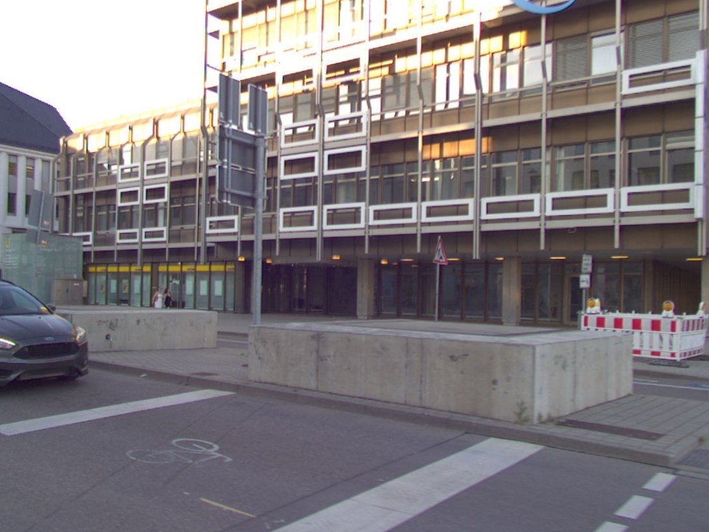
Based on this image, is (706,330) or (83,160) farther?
(83,160)

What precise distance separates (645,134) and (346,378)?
68.1 ft

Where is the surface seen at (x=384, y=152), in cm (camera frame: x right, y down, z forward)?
(129, -496, 3002)

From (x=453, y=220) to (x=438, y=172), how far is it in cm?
283

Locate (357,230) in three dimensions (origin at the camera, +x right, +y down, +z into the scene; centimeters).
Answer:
(8, -157, 3040)

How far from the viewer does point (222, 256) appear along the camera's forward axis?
34.9 m

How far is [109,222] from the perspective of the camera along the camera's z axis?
47.3 metres

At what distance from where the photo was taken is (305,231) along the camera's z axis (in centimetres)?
3087

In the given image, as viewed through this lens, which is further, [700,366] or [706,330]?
[706,330]

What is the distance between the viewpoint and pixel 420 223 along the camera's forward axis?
28.0 m

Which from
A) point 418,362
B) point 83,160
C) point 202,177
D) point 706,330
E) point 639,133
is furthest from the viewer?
point 83,160

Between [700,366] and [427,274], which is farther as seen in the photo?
[427,274]

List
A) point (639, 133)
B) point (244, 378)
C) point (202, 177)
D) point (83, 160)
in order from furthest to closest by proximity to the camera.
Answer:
point (83, 160)
point (202, 177)
point (639, 133)
point (244, 378)

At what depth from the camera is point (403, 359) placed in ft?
24.1

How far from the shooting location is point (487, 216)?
86.7 ft

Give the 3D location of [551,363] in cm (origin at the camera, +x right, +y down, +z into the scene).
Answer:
(192, 94, 674)

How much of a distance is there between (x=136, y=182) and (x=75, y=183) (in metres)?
8.14

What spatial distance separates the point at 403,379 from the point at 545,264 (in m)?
27.5

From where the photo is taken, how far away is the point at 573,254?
27.9 metres

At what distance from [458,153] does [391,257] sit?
18.8 ft

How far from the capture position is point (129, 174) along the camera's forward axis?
43.1 m

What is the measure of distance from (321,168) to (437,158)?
5314 mm

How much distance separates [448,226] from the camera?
2722cm
